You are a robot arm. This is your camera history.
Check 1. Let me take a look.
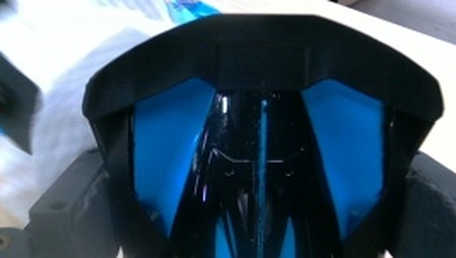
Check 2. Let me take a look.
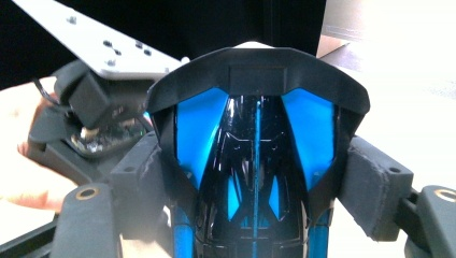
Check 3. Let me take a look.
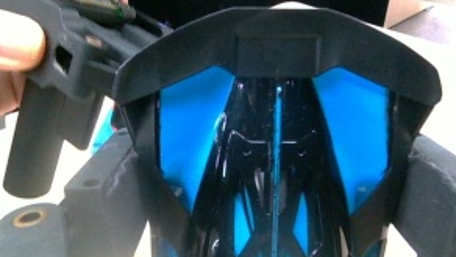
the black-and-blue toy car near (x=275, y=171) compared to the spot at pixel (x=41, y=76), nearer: black-and-blue toy car near (x=275, y=171)
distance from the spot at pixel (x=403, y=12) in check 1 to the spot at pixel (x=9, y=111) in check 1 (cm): 203.1
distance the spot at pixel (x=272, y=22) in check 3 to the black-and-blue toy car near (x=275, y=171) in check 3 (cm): 3.1
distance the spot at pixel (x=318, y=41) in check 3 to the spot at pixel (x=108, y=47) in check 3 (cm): 8.0
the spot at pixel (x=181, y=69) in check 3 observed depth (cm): 6.7
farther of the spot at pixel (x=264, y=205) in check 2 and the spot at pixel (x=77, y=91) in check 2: spot at pixel (x=77, y=91) in check 2
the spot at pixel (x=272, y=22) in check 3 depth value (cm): 6.3
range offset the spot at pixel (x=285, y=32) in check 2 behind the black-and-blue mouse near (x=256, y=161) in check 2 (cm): 130.1
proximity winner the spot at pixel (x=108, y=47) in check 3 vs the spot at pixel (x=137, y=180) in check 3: spot at pixel (x=137, y=180) in check 3
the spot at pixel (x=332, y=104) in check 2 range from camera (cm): 7.0
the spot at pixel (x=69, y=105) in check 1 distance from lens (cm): 10.4
